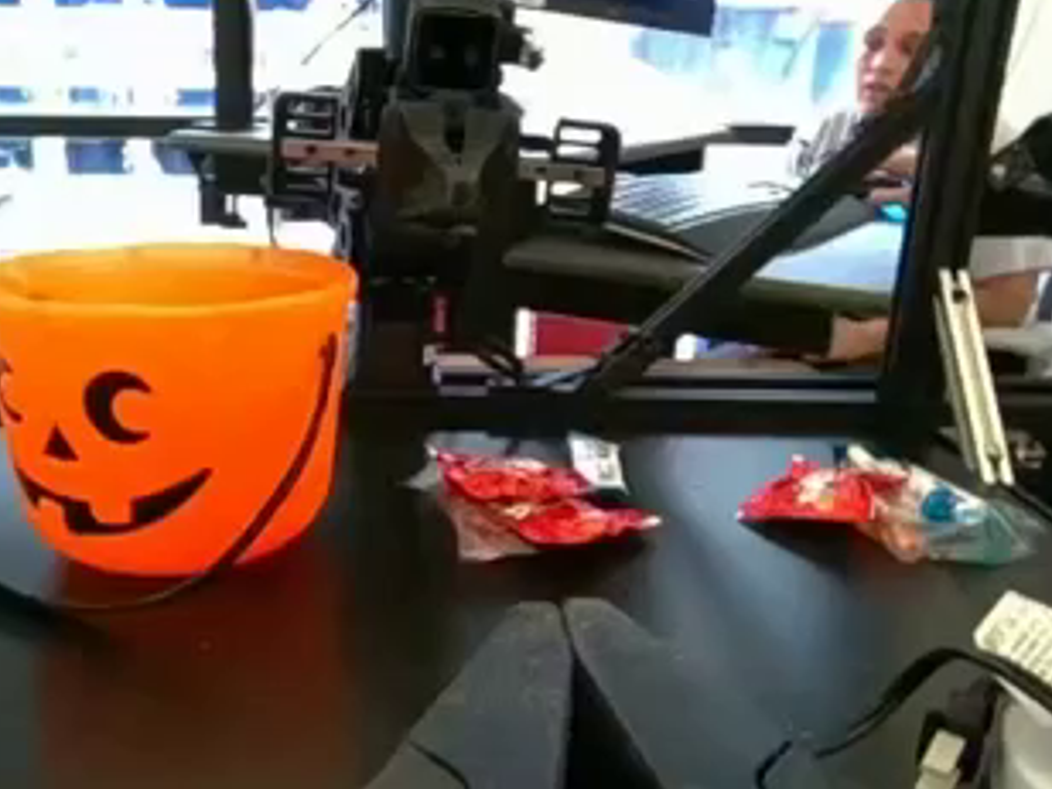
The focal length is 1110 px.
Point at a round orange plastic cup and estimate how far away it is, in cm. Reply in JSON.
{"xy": [155, 339], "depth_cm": 44.9}
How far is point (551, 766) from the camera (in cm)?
7.4
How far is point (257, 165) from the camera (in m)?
1.181
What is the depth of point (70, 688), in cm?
43.0
